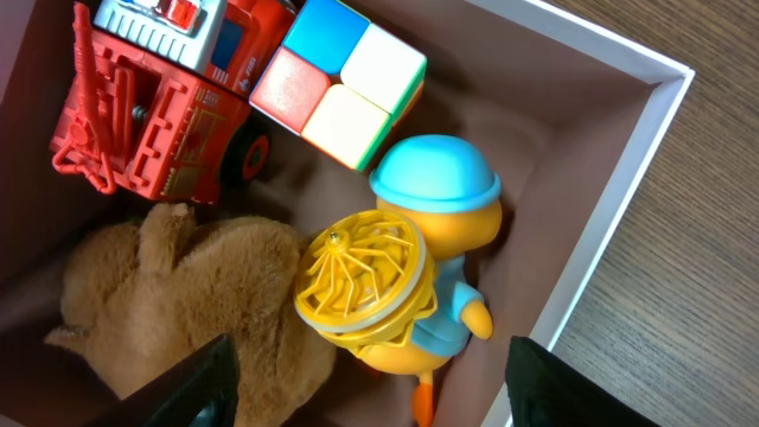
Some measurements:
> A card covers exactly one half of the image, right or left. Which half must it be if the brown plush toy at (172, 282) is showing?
right
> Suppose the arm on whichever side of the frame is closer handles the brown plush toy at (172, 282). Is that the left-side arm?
yes
